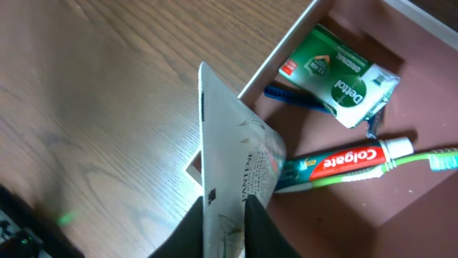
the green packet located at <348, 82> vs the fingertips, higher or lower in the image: higher
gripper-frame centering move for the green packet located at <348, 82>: right by 10.3cm, up by 2.4cm
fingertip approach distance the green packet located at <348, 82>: 12.4cm
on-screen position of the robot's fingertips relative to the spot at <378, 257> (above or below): above
